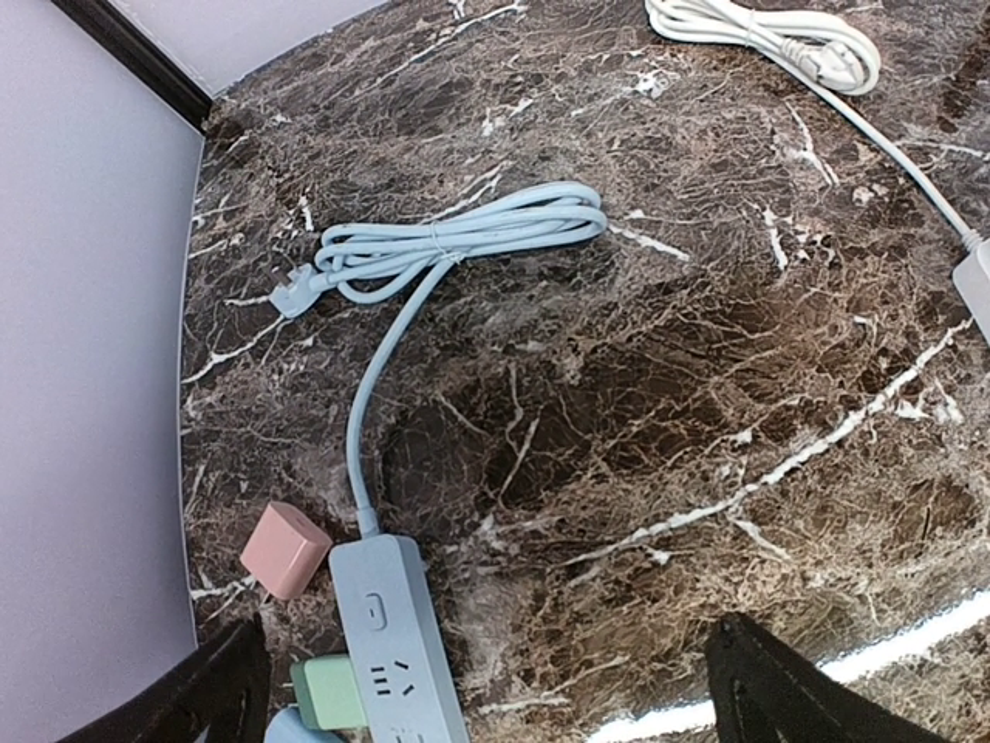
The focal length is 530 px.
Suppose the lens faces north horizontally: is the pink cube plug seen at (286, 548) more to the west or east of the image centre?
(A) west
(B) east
(A)
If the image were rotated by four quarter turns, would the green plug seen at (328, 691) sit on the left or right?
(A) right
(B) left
(B)
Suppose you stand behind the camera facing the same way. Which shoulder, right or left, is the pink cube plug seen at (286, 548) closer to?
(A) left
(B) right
(A)
